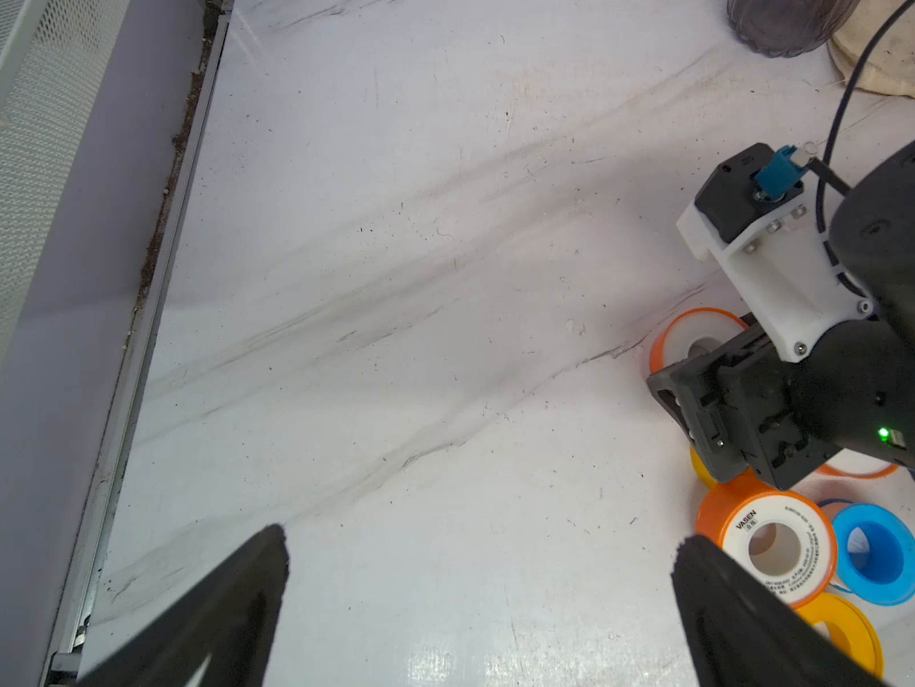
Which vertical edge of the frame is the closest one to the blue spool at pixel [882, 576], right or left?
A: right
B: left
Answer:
A
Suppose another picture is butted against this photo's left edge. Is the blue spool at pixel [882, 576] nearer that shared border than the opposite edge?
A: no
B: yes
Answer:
A
